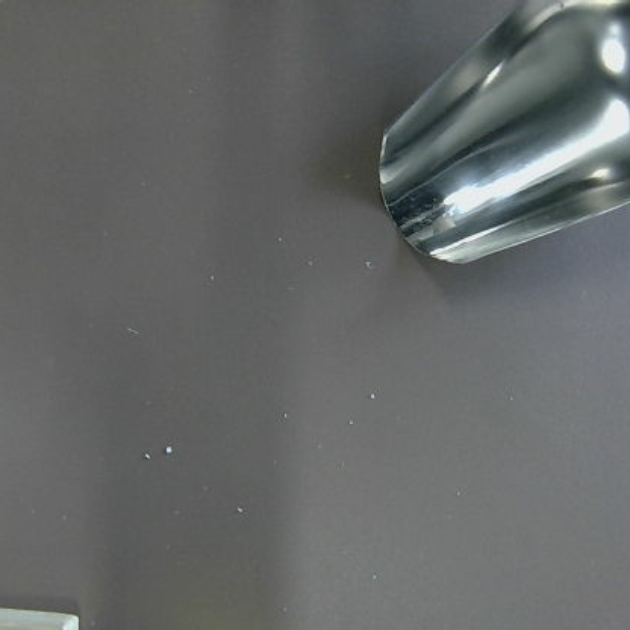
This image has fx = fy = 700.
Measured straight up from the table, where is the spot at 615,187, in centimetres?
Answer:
2.5
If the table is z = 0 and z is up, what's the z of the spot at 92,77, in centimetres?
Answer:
0.0
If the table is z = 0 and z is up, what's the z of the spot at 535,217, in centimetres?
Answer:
2.2
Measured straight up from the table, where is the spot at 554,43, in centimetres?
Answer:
3.4
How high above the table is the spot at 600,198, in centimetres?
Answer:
2.5
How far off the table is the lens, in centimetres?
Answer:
33.8
